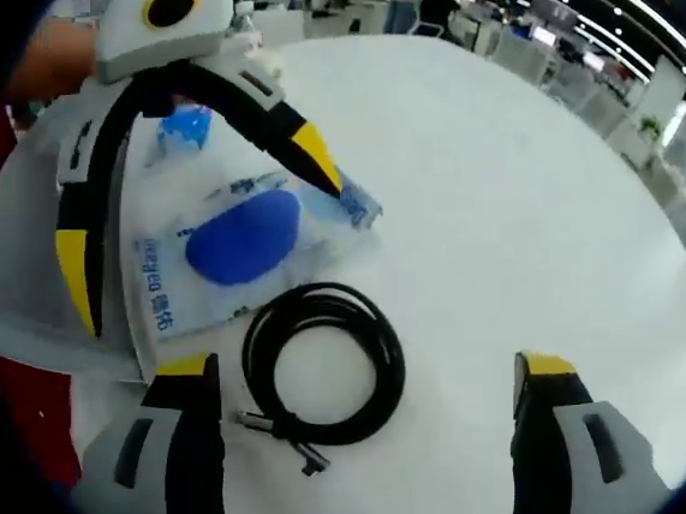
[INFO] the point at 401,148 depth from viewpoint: 11.1 inches.
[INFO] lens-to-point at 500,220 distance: 9.0 inches.
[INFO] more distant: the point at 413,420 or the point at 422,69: The point at 422,69.
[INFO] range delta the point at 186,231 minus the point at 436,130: -4.0 inches.
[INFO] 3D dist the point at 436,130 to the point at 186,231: 13.2 inches.
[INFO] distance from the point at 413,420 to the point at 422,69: 26.3 inches.
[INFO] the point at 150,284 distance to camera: 6.6 inches.
